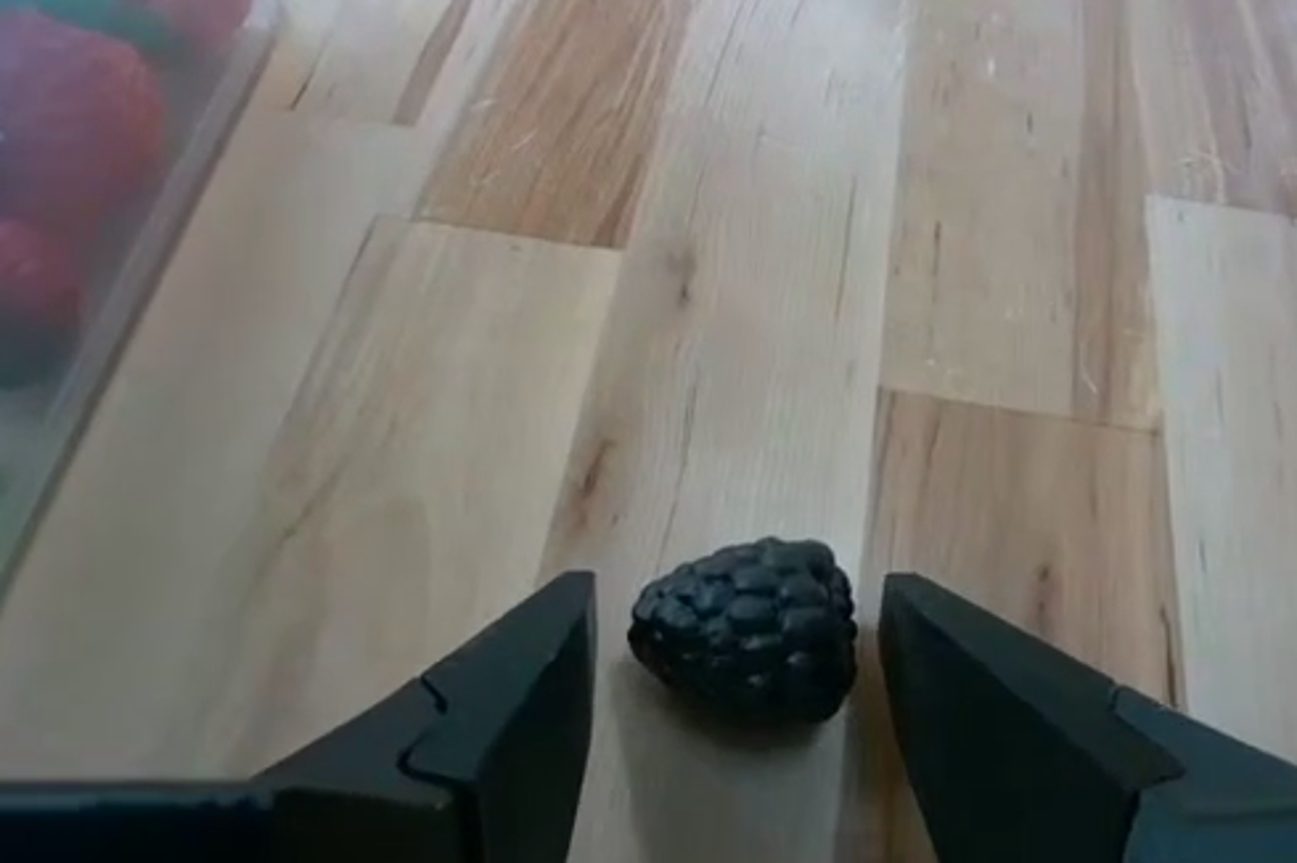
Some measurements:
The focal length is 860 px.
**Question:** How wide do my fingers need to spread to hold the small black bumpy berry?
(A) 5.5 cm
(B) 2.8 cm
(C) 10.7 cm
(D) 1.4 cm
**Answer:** B

